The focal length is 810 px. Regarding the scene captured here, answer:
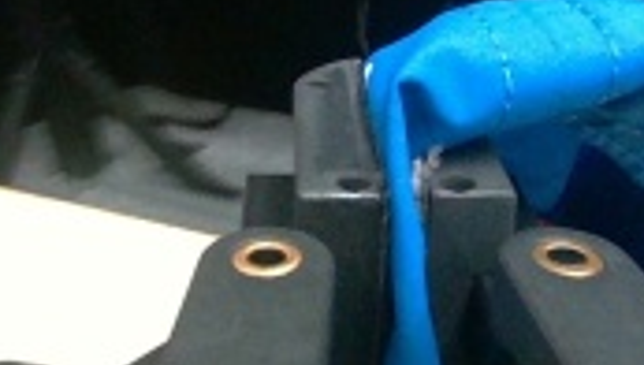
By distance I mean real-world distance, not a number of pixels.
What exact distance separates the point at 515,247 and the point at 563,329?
0.47 inches

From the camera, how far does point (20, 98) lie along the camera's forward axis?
5.019 ft

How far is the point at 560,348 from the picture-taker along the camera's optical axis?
64mm

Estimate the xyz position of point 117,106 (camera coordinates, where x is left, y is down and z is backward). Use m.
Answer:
(0.403, -0.151, -1.569)

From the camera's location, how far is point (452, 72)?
85 mm

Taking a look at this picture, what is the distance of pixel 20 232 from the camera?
586 mm

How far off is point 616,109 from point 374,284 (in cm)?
3.6

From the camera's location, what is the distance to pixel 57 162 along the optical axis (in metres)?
1.710

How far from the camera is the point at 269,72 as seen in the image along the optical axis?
5.157 ft

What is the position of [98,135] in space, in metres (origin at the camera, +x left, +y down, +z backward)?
(0.473, -0.100, -1.691)

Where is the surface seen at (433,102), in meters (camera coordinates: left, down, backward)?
(-0.012, -0.009, -0.085)

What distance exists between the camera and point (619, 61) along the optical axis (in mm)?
88

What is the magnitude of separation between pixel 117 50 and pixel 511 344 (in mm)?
1653

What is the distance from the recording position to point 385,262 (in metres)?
0.084

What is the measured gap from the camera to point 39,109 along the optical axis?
1610mm

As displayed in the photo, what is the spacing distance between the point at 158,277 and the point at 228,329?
0.482 metres
